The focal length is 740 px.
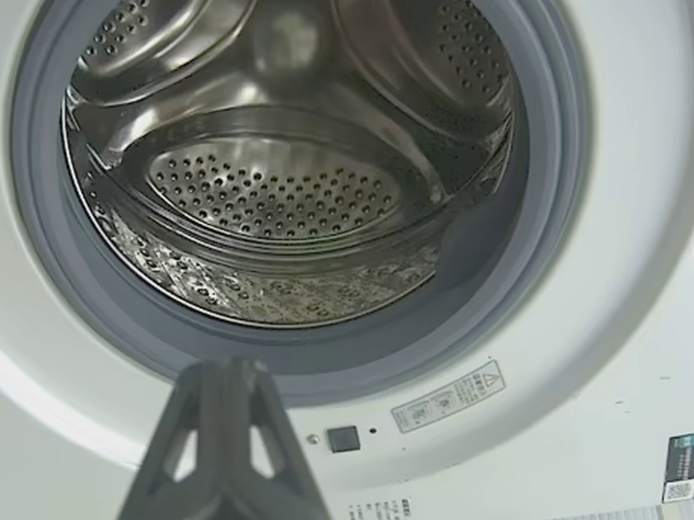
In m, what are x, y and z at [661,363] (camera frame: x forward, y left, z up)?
(0.523, -0.207, -0.070)

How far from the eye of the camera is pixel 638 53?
44.3 cm

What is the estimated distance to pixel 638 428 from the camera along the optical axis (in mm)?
547

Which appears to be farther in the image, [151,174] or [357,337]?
[151,174]

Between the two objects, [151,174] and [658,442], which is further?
[151,174]

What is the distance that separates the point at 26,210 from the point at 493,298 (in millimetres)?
309

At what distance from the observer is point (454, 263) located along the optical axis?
0.53 m

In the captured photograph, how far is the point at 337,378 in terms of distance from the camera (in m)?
0.54

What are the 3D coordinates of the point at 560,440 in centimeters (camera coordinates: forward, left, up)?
(54.8, -15.1, -13.0)

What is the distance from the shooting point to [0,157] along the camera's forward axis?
17.57 inches

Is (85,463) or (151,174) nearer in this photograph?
(85,463)

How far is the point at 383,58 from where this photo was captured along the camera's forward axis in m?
0.81

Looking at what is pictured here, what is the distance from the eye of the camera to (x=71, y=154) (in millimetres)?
473

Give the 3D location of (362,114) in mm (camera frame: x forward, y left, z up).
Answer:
(844, -13, 157)

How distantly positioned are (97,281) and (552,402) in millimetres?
326

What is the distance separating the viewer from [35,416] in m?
0.51

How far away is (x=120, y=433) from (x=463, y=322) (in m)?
0.27

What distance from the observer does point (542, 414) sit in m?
0.54

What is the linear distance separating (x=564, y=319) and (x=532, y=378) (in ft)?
0.17

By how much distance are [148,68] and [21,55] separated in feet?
1.28

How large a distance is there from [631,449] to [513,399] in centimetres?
9.3
